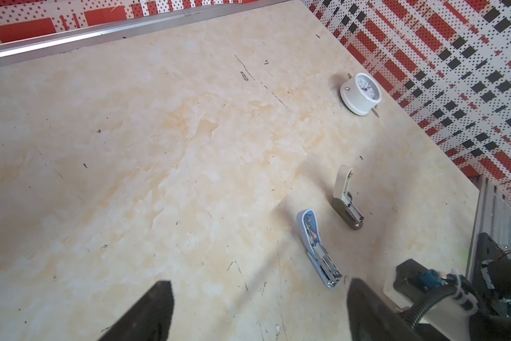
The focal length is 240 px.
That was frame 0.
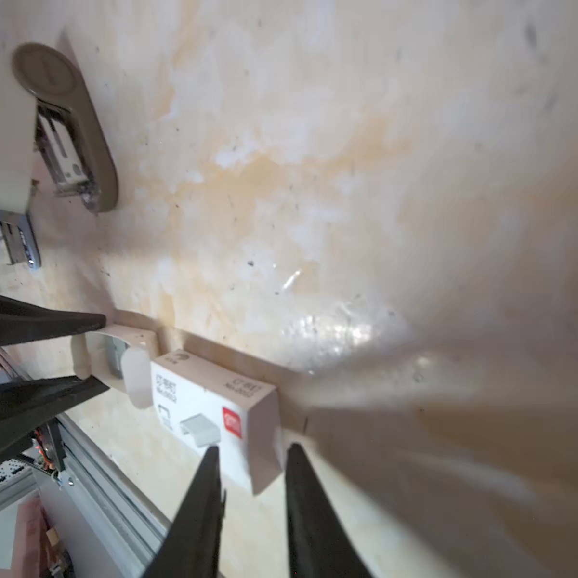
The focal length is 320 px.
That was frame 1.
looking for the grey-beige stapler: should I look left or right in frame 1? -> Left
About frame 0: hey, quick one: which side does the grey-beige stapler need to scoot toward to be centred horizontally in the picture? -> Left
